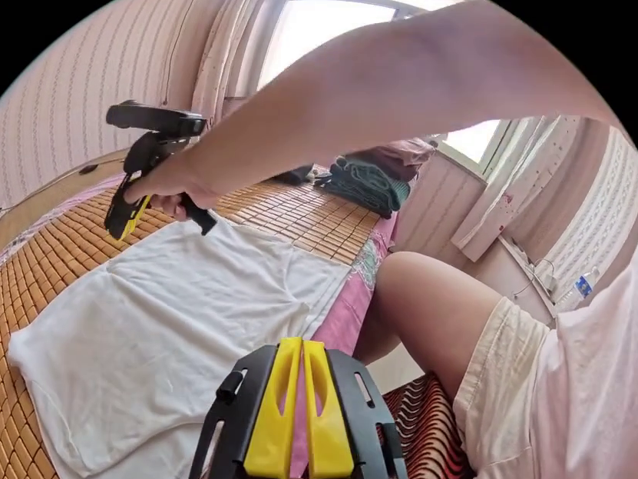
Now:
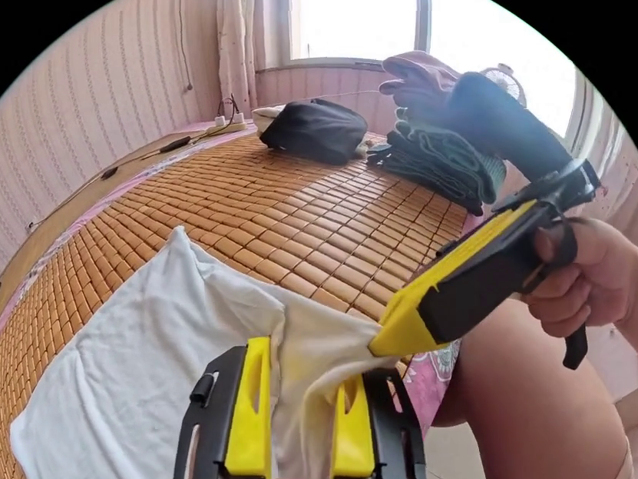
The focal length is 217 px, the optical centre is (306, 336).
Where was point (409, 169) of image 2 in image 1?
[343, 190]
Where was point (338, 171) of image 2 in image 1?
[295, 189]
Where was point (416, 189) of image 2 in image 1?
[346, 203]
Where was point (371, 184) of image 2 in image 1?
[317, 198]
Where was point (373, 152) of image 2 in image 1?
[318, 178]
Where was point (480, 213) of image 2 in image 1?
[389, 217]
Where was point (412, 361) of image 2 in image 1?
[348, 274]
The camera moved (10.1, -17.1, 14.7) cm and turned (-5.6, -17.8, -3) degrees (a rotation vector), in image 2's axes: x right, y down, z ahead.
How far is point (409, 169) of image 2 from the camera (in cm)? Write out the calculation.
Same point in image 1: (343, 190)
Lens distortion: too large to triangulate
Estimated depth ≈ 37.8 cm
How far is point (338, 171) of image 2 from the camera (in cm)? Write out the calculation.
Same point in image 1: (295, 189)
Lens distortion: too large to triangulate
Estimated depth ≈ 39.6 cm
